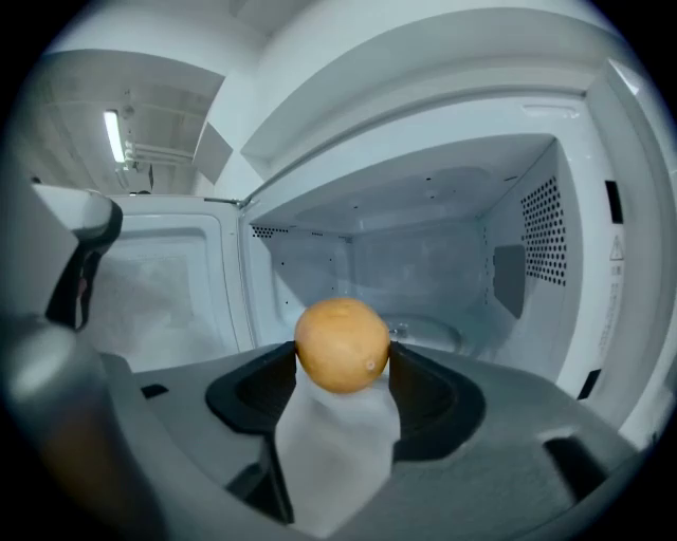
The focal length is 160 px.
How far does point (205, 223) lie from the point of view of this shot? 151 mm
If I drew a straight line from the fruit at (343, 346) to point (245, 355), how long would it be? 51 mm
How far do you reckon point (215, 179) is from point (297, 149)? 613 mm
For this image, is the camera closer to point (297, 149) or not, when compared with point (412, 170)? (yes/no) no
